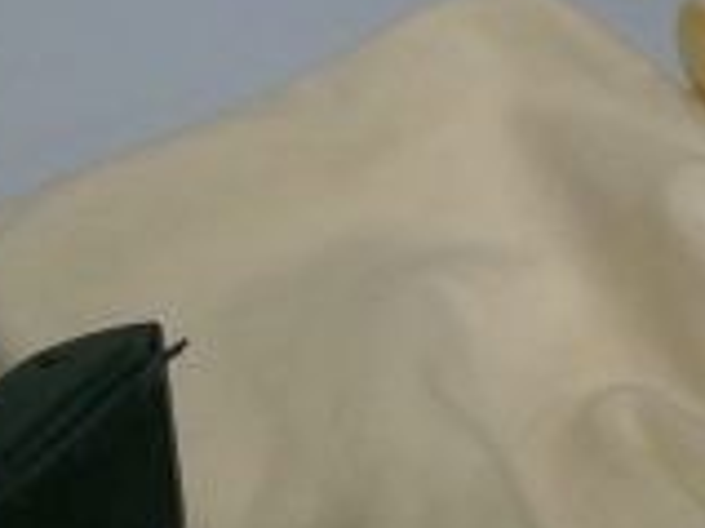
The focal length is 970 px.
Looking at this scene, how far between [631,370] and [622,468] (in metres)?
0.027

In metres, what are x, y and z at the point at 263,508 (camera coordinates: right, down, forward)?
(-0.012, 0.035, 0.140)

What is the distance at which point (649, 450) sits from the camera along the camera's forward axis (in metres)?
0.144

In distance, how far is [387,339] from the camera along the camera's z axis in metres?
0.160

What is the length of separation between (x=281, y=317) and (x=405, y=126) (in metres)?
0.067

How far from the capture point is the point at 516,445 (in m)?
0.149

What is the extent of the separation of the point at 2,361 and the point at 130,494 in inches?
3.78

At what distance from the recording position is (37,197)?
0.193 m

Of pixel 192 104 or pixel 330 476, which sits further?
pixel 192 104

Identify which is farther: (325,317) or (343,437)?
(325,317)

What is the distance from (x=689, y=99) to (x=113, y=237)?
12.6 cm

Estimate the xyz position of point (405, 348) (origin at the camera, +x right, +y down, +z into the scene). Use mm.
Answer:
(9, 14, 158)

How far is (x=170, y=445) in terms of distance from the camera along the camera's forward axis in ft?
0.289

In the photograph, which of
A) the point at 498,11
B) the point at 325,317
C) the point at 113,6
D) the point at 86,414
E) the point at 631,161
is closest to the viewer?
the point at 86,414

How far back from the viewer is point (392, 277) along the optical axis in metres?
0.179

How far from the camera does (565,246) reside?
0.194m

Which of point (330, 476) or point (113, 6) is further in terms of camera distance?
point (113, 6)

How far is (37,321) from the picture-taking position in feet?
0.562

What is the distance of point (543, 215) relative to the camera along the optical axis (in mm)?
202

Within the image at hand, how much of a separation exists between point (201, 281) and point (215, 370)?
0.026m

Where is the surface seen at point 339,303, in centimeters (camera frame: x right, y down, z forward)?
(-0.2, 0.7, 17.2)

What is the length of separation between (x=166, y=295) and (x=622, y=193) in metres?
0.090

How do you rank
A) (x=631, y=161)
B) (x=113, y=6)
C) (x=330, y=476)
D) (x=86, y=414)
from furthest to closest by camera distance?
(x=113, y=6)
(x=631, y=161)
(x=330, y=476)
(x=86, y=414)
